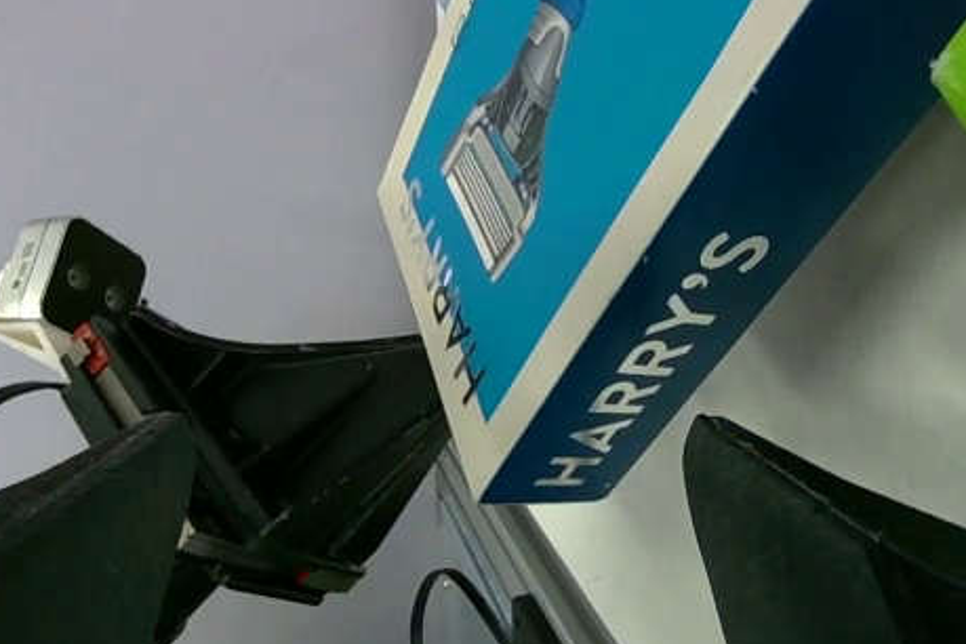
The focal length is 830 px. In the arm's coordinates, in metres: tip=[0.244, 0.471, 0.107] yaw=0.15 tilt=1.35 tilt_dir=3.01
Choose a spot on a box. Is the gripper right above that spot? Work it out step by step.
Box: pixel (708, 9)
Where the gripper would land: (598, 395)
Offset right in the picture ≈ -0.001 m
Offset up in the picture ≈ 0.070 m
Picture right, in the arm's axes = (cos(yaw), sin(yaw)) = (cos(0.15), sin(0.15)) = (0.989, 0.149)
Picture up, in the arm's axes = (-sin(yaw), cos(yaw)) = (-0.149, 0.989)
Move = offset right · picture right + offset up · picture up = -0.001 · (0.989, 0.149) + 0.070 · (-0.149, 0.989) = (-0.011, 0.069) m
Goal = tip + move = (0.244, 0.471) + (-0.011, 0.069) = (0.233, 0.540) m
Length of the move = √((-0.011)² + 0.069²) = 0.070 m
Lined up (within 0.02 m)? 0.070 ≥ 0.02, so no
